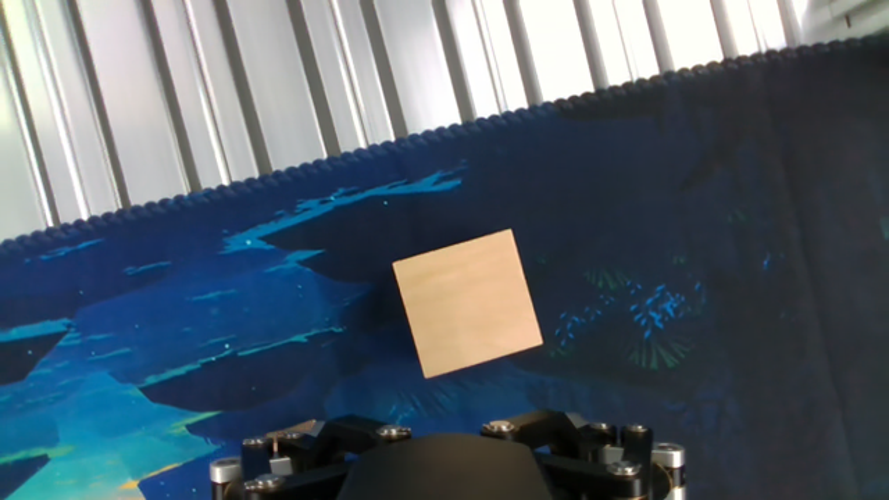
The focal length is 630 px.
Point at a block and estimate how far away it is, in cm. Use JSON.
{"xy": [461, 282], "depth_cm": 30.5}
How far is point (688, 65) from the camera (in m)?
0.37
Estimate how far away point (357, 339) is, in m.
0.36
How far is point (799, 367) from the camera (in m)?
0.38
